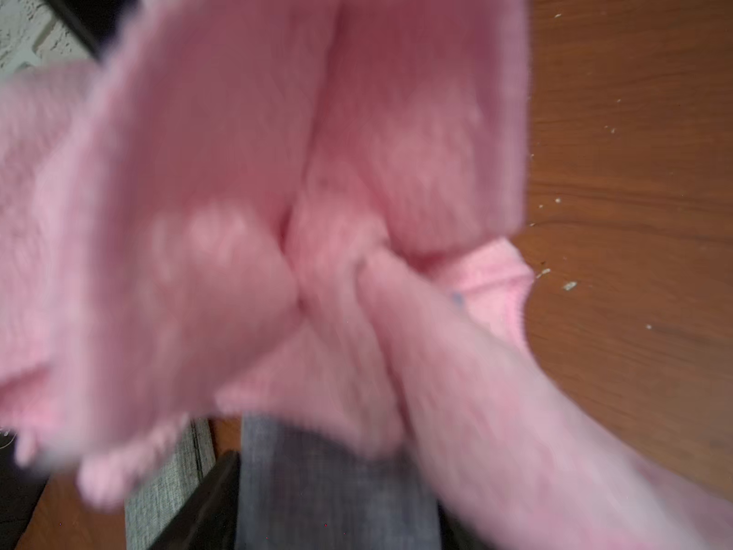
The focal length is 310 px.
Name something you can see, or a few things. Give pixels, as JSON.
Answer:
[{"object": "denim-grey eyeglass case", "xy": [331, 500]}]

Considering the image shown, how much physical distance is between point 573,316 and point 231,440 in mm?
212

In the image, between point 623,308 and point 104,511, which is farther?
point 104,511

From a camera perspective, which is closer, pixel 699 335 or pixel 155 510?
pixel 699 335

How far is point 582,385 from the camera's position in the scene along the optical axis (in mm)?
140

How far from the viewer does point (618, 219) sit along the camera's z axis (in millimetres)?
158

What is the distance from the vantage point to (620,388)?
0.135m

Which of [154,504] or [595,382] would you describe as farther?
[154,504]

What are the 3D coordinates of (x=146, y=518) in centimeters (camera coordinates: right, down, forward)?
(-12.7, 13.1, 16.4)

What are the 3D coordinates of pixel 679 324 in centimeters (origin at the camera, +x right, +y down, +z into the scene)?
(12.5, 1.9, 13.5)

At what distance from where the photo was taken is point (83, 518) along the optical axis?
238mm

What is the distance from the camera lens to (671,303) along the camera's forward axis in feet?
0.455

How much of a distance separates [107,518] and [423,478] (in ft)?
0.988

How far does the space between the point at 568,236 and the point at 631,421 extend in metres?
0.080

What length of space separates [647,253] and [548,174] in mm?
59

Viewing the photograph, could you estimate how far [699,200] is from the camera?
14.8 cm

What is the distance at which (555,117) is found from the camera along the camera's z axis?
192 mm

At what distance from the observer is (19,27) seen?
0.325 m
